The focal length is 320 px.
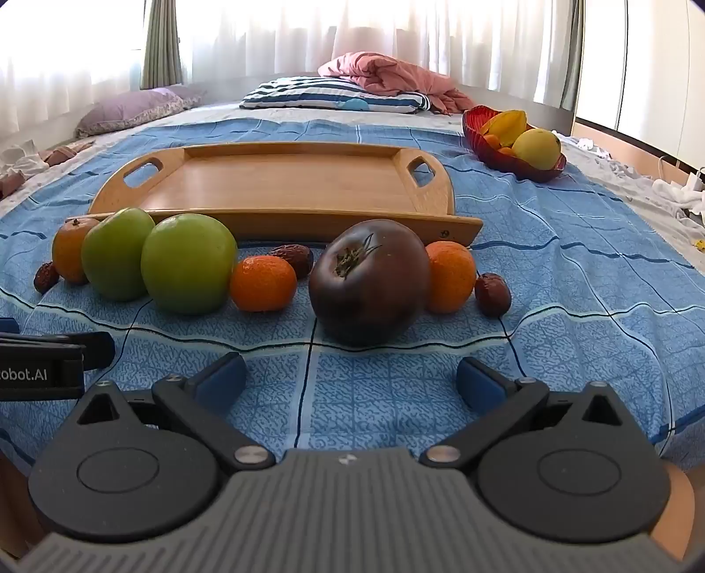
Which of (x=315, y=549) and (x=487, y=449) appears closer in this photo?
(x=315, y=549)

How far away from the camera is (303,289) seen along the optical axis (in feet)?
0.640

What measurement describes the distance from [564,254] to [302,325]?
0.235 m

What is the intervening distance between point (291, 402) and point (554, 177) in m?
0.575

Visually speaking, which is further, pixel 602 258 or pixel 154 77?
pixel 154 77

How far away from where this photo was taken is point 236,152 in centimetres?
43.4

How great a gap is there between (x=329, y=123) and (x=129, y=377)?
2.102 ft

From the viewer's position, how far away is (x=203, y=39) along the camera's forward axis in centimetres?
131.8

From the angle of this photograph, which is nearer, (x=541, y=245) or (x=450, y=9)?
(x=541, y=245)

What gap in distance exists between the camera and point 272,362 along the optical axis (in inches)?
5.95

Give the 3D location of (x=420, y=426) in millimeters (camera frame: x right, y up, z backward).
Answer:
(30, -60, -123)

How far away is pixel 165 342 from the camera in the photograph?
0.506 ft

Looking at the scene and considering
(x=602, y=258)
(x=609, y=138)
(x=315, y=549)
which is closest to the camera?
(x=315, y=549)

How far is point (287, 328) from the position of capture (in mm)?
169

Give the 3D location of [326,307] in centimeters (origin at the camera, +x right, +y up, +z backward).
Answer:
(-1.0, -1.3, -15.2)

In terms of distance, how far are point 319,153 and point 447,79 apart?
4.072 ft

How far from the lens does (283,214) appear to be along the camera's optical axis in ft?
0.770

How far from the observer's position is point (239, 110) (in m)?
1.071

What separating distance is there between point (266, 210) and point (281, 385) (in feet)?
0.460

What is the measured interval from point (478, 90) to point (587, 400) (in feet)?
6.034

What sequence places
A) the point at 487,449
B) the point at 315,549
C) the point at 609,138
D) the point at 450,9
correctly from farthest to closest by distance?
the point at 450,9, the point at 609,138, the point at 487,449, the point at 315,549

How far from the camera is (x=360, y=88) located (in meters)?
1.058

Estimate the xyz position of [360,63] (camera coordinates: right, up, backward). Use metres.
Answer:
(0.044, 0.789, -1.007)
